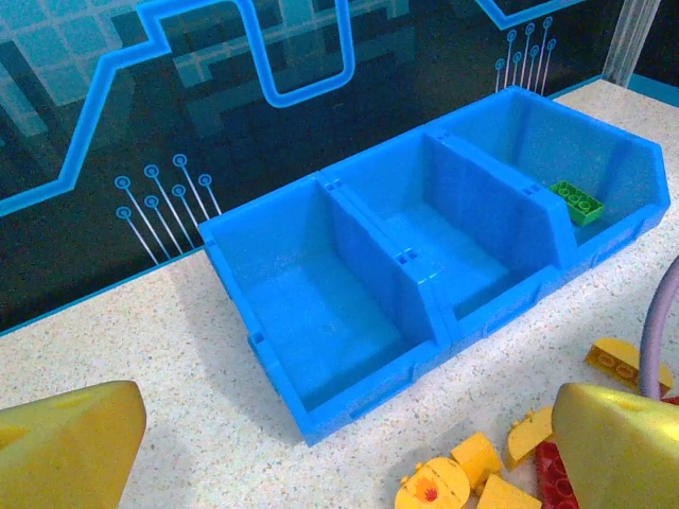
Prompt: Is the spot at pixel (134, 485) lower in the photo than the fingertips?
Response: Yes.

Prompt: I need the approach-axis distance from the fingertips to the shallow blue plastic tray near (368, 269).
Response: Looking down the gripper's axis, the fingertips are behind the shallow blue plastic tray near (368, 269) by 12.9 inches.

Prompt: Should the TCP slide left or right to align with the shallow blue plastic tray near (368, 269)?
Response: To grasp the shallow blue plastic tray near (368, 269), the jaws have to slide right.

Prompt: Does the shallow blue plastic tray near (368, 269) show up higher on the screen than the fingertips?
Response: Yes.

